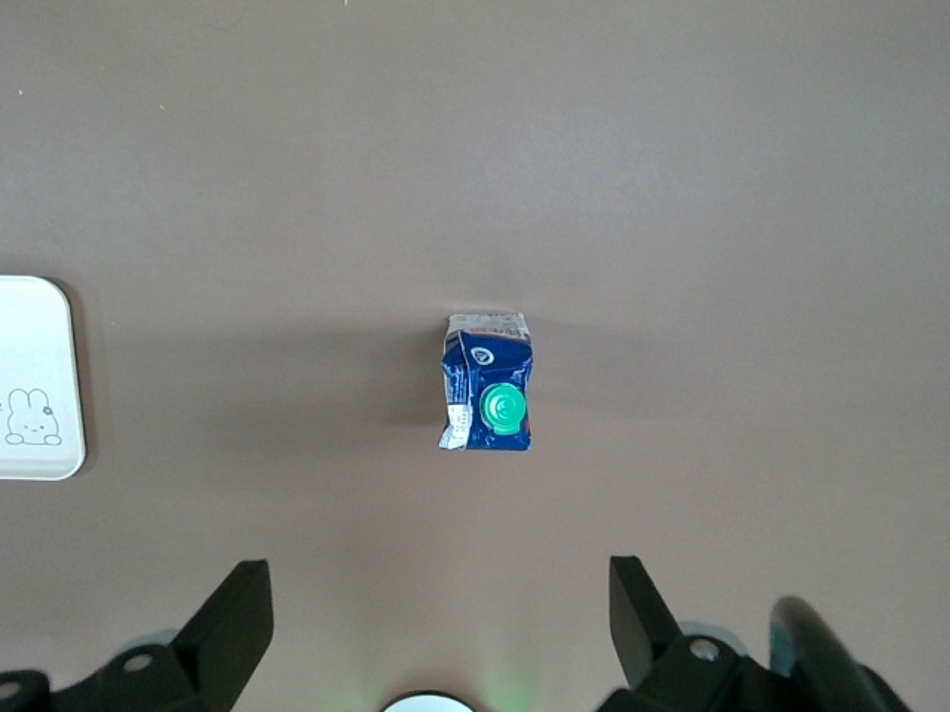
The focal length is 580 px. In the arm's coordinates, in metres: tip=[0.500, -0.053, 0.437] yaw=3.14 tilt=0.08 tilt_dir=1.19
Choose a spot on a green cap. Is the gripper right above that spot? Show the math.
Green cap: pixel (502, 404)
Going straight down, the gripper lands at: (469, 378)
Gap right in the image ≈ 0.023 m
Gap up in the image ≈ -0.018 m
Image right, in the arm's axes = (cos(yaw), sin(yaw)) = (cos(3.14), sin(3.14)) = (-1.000, 0.002)
Image up, in the arm's axes = (-sin(yaw), cos(yaw)) = (-0.002, -1.000)
Move = gap right * image right + gap up * image up = 0.023 * (-1.000, 0.002) + (-0.018) * (-0.002, -1.000) = (-0.023, 0.018) m
Target = tip + move = (0.500, -0.053) + (-0.023, 0.018) = (0.477, -0.035) m
Distance to move = sqrt((-0.023)^2 + 0.018^2) = 0.029 m
Lined up (within 0.02 m)? 0.029 >= 0.02, so no
